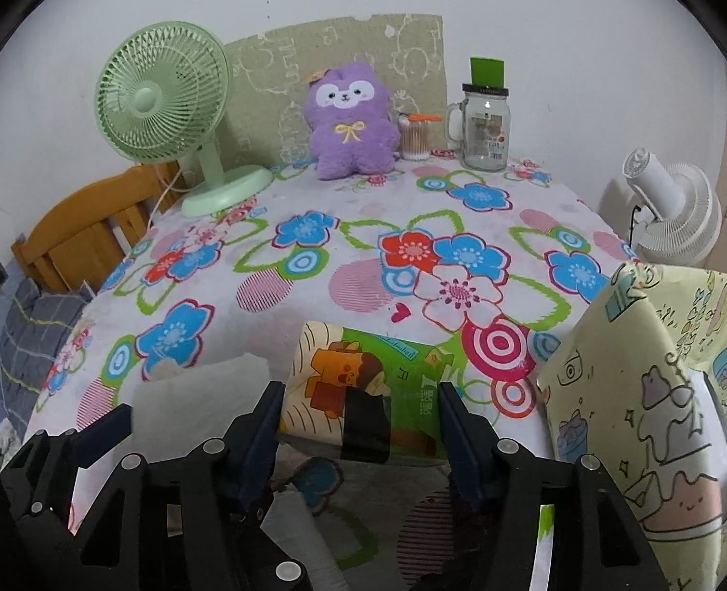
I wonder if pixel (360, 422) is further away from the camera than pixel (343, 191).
No

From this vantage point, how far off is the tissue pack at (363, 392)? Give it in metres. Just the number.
0.108

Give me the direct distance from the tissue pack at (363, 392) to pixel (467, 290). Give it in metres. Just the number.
0.143

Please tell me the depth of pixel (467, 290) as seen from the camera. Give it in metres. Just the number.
0.219

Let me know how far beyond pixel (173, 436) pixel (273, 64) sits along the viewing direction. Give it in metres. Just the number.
0.278

